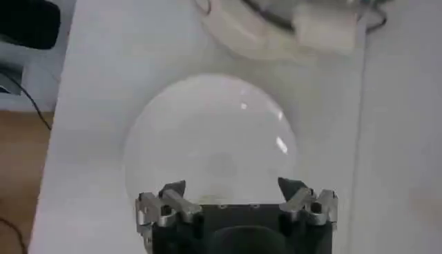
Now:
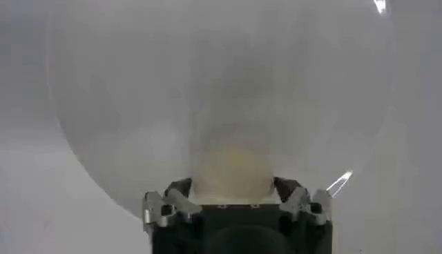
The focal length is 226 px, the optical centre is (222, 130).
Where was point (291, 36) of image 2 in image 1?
[246, 144]
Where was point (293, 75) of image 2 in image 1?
[246, 164]
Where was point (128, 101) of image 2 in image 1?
[159, 171]
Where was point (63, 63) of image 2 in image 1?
[132, 150]
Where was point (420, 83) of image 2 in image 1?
[314, 172]
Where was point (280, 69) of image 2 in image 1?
[239, 160]
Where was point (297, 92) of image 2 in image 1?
[248, 173]
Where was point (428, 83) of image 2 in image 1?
[318, 172]
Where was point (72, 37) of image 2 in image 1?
[139, 138]
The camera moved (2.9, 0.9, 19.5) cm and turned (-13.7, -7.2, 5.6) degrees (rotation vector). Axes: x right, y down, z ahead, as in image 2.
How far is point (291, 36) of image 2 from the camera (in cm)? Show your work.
Same point in image 1: (246, 144)
Lens distortion: small
With the camera's turn undone = (246, 144) rotated by (13.7, 7.2, -5.6) degrees = (275, 85)
Disparity in y = 85 - 36 = 49 px
Pixels from centre = 85 - 130 = -45 px
Depth = (focal length * move down - pixels from centre * move ahead) / disparity = (226 * 0.9 - (-45) * 19.5) / 49 = (203.4 - (-877.5)) / 49 = 1080.9 / 49 = 22.1 cm
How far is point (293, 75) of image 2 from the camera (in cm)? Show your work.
Same point in image 1: (246, 164)
Lens distortion: small
With the camera's turn undone = (246, 164) rotated by (13.7, 7.2, -5.6) degrees = (276, 106)
Disparity in y = 106 - 75 = 31 px
Pixels from centre = 106 - 130 = -24 px
Depth = (focal length * move down - pixels from centre * move ahead) / disparity = (226 * 0.9 - (-24) * 19.5) / 31 = (203.4 - (-468)) / 31 = 671.4 / 31 = 21.7 cm
